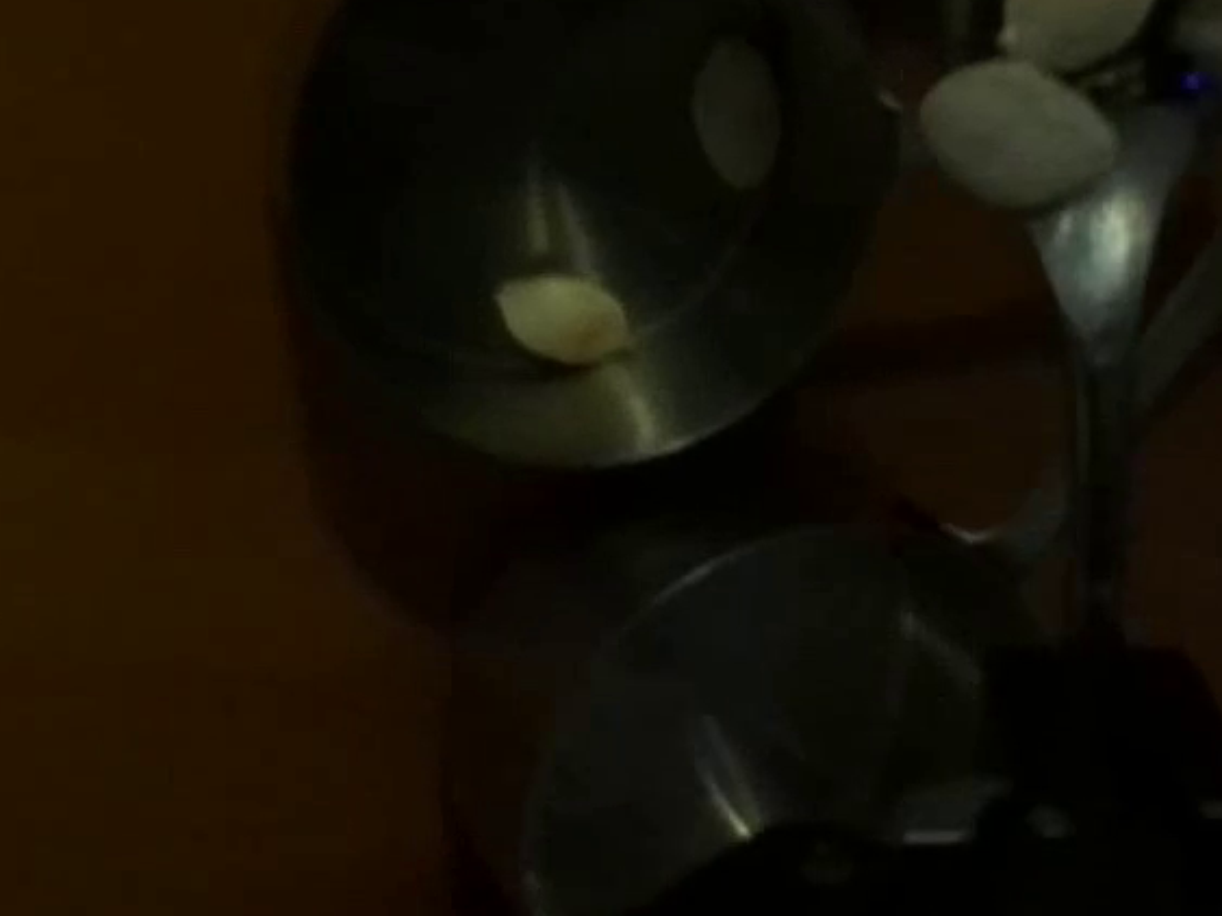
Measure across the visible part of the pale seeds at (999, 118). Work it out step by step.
Physical span ≈ 1.5 cm
Edge pixels: (953, 72), (1073, 191)
Apparent span = √((1073 - 953)² + (191 - 72)²) = 169 px
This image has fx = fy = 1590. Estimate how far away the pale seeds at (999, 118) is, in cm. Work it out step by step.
Depth = focal length × physical span / apparent span = 1590 × 1.5 / 169 = 14.1 cm
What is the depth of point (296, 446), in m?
0.223
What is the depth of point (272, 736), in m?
0.244
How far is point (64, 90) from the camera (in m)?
0.193
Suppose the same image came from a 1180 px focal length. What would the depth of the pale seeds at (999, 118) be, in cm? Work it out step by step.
Depth = focal length × physical span / apparent span = 1180 × 1.5 / 169 = 10.5 cm
